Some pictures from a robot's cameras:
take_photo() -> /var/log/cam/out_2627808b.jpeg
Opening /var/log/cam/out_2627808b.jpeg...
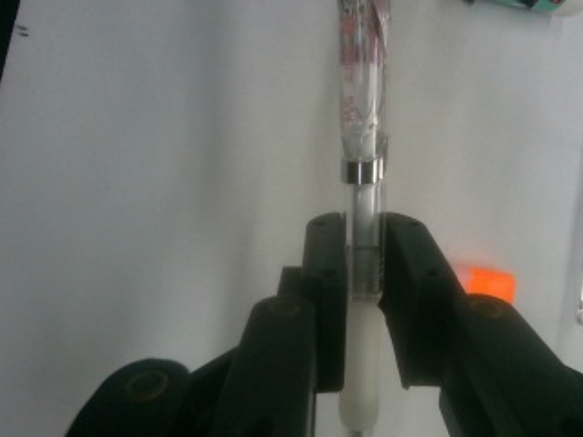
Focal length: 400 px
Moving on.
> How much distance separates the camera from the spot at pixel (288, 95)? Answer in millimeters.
155 mm
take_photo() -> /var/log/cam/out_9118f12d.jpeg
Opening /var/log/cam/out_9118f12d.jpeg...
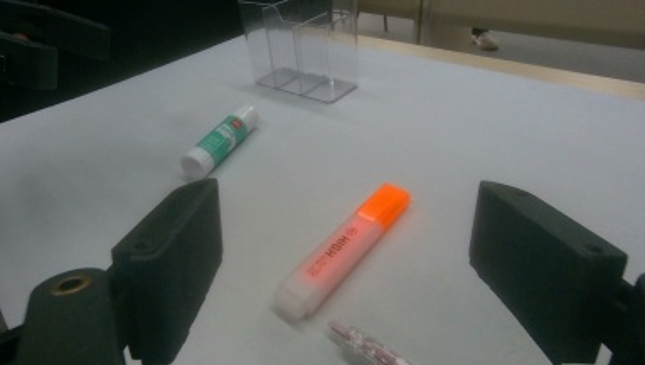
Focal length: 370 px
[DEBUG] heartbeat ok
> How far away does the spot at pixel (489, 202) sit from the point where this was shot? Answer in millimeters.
94 mm
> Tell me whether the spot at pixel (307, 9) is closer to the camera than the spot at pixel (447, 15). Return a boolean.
True
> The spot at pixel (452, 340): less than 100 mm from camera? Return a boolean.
False
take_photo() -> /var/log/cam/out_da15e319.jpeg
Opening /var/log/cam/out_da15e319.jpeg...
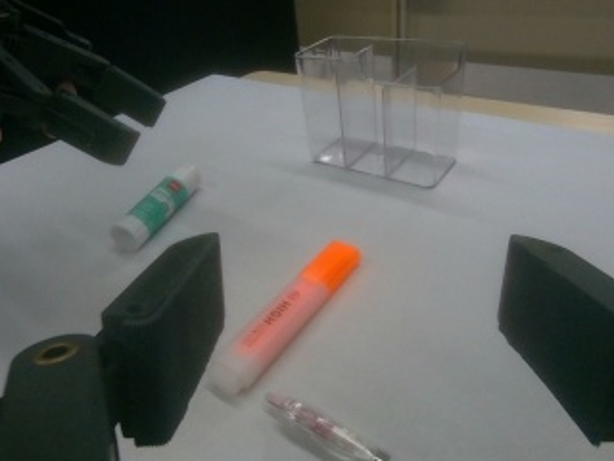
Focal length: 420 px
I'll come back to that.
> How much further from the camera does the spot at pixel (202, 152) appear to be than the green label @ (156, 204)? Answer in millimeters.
115 mm
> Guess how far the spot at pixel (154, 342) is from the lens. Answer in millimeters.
66 mm
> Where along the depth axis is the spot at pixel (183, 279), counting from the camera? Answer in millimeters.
77 mm
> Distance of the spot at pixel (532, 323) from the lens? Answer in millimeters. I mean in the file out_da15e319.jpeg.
86 mm
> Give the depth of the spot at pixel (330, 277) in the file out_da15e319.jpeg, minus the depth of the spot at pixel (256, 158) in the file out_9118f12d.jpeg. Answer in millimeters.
-75 mm
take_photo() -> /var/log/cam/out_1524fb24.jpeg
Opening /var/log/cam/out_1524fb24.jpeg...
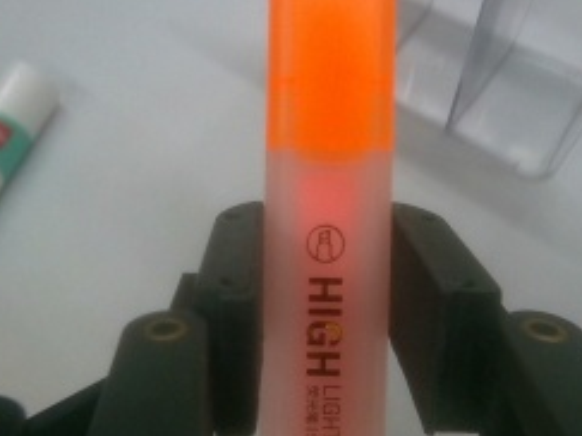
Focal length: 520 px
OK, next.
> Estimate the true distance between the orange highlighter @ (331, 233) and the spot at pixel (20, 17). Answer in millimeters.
258 mm
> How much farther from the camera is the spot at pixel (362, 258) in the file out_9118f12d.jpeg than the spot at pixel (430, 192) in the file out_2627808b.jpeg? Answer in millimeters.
44 mm
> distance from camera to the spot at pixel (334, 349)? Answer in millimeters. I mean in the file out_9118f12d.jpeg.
192 mm
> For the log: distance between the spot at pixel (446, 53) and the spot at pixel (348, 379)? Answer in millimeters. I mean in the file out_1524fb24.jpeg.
187 mm
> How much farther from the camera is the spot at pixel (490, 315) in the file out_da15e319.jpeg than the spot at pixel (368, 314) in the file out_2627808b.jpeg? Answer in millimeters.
142 mm
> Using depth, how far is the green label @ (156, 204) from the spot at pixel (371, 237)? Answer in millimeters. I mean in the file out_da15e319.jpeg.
174 mm
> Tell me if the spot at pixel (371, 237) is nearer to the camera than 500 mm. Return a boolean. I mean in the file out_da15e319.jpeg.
True
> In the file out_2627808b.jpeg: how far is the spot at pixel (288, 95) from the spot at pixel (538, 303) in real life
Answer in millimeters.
210 mm
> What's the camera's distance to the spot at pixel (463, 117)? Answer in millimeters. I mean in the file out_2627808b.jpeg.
201 mm
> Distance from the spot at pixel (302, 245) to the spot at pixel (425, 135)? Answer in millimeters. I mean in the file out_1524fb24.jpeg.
149 mm
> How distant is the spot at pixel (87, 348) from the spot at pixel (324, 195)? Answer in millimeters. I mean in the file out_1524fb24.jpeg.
142 mm
